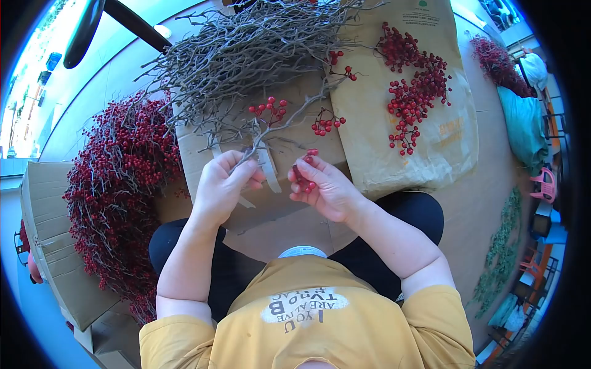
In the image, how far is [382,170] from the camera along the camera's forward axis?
34.3 cm

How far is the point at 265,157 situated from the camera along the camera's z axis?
0.35m

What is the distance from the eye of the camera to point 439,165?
1.204ft

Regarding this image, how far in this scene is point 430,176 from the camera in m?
0.36

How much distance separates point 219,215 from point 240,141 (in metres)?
0.16

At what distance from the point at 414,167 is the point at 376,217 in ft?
0.61

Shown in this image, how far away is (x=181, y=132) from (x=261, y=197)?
27.8 centimetres

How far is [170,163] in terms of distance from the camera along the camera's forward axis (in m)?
0.61

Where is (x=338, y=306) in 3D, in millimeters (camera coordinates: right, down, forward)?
(77, 171, 215)

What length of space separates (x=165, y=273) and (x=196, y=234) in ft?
0.39

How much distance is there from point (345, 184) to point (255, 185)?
0.452 feet

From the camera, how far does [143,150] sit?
532mm

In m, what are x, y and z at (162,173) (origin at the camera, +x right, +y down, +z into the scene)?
(-0.462, -0.037, 0.624)

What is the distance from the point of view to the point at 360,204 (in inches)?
10.80

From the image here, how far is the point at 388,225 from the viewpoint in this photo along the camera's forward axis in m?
0.27

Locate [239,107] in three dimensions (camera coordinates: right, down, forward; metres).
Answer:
(-0.081, -0.140, 0.325)

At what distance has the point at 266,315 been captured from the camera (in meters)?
0.23

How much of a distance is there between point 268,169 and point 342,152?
5.68 inches
